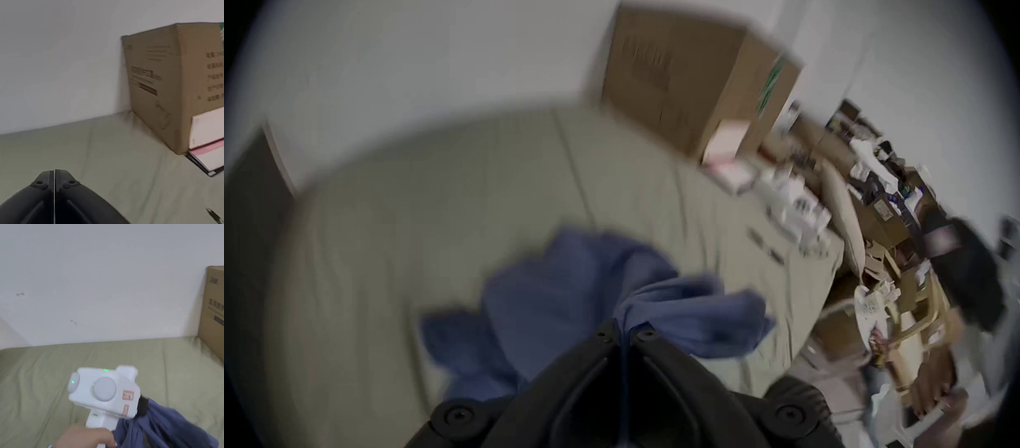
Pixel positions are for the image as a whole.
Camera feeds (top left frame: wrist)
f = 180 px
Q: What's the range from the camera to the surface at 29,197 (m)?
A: Maybe 0.074 meters.
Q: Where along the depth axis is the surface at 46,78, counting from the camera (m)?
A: Estimated at 1.053 meters.
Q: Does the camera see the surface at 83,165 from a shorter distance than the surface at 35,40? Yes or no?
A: Yes.
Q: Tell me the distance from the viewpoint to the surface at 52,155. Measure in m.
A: The surface at 52,155 sits about 0.793 meters away.
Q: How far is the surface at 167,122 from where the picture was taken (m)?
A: It's about 0.787 meters away.
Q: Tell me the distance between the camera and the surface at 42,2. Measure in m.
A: It's about 0.903 meters away.
